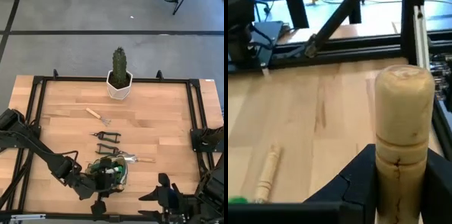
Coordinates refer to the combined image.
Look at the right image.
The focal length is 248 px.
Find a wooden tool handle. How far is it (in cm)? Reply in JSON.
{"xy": [404, 148], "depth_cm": 7.3}
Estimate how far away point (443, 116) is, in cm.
41.6
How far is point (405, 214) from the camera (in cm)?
8.5
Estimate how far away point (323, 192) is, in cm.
6.4
